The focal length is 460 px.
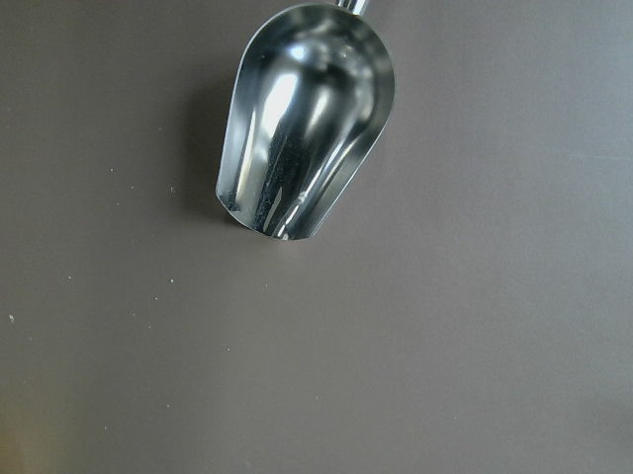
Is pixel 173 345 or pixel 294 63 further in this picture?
pixel 173 345

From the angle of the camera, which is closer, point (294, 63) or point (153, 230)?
point (294, 63)

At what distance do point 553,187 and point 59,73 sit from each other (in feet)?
1.171

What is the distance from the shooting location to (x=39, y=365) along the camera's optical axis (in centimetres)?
31.6

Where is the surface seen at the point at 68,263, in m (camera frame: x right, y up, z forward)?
(-0.173, -0.019, 0.317)

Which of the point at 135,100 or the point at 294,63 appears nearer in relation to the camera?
the point at 294,63

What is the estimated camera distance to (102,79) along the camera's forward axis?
31.8cm

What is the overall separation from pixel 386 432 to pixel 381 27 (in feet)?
0.943

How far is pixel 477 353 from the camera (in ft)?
1.069

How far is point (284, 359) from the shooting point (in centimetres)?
32.1

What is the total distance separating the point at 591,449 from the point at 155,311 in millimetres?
327

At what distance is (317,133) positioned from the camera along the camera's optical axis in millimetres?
301

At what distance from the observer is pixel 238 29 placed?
0.321m

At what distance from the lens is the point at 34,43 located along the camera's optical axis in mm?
317

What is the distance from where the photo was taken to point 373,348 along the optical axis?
1.061 feet

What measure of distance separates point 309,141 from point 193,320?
0.483 feet

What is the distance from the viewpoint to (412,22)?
1.066 feet

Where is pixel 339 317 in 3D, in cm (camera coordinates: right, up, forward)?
(1.6, -5.8, 32.3)

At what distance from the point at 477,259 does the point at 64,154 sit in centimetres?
29.8

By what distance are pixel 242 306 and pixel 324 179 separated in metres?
0.106

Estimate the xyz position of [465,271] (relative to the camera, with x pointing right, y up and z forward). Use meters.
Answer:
(0.105, -0.025, 0.326)
